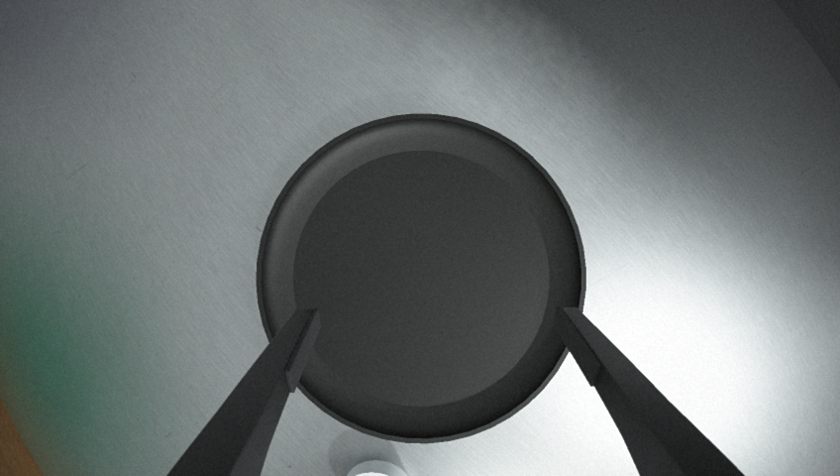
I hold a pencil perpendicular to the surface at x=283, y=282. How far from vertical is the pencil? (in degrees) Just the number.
23
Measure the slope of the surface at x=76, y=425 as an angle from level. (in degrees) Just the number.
0
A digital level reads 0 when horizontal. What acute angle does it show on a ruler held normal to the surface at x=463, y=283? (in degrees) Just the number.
90
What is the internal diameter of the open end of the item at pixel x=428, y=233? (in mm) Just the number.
155
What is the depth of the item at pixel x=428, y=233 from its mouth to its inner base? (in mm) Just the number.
10
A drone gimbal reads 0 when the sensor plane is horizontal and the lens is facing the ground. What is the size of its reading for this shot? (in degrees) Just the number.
7
